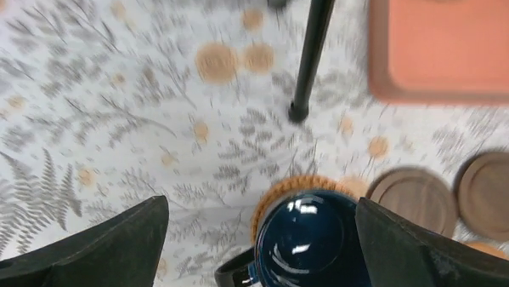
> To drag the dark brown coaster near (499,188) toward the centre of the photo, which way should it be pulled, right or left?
left
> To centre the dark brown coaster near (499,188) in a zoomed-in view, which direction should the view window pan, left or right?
right
